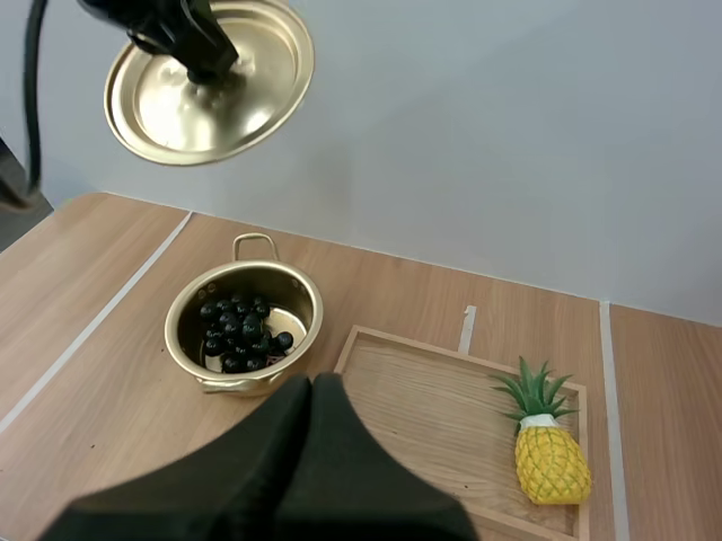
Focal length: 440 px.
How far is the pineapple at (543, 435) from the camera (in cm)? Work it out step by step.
True size ≈ 12.4 cm
Edge pixels: (528, 366), (558, 503)
Apparent size = √((558 - 528)² + (503 - 366)²) = 140 px
Depth = focal length · true size / apparent size = 440 · 12.4 / 140 = 39.0 cm
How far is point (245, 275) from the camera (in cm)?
51.2
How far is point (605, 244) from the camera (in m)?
0.505
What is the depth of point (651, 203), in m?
0.451
